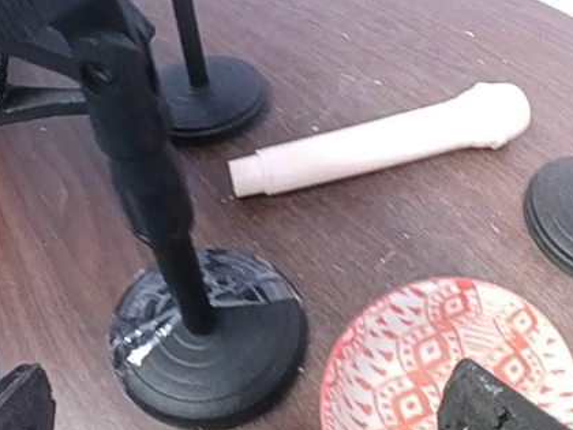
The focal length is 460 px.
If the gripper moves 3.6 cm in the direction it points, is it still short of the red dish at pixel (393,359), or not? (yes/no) yes
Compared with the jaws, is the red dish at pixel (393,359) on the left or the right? right
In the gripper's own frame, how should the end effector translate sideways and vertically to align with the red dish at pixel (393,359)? 7.6 cm to the right; 9.3 cm down
